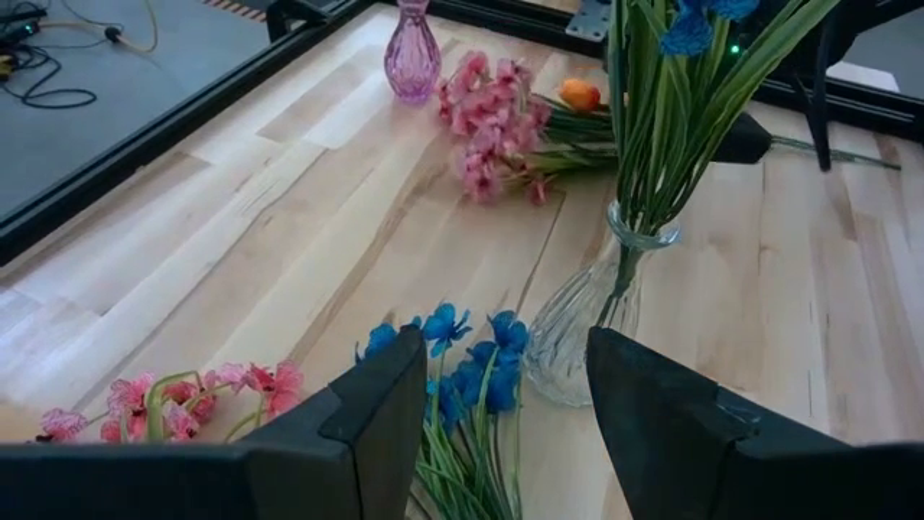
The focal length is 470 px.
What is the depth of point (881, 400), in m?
0.325
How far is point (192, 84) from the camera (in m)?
2.033
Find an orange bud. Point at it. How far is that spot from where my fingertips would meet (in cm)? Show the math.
Where the fingertips would meet: pixel (509, 346), depth ≈ 11.0 cm
Orange bud: pixel (581, 94), depth ≈ 48.6 cm
Forward = object depth - fingertip depth = 48.6 - 11.0 = 37.6 cm
Right of the fingertips ≈ 11.0 cm
Down from the fingertips ≈ -19.6 cm
Distance = sqrt(forward^2 + right^2 + down^2) = sqrt(37.6^2 + 11.0^2 + (-19.6)^2) = 43.8 cm
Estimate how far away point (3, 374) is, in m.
0.293
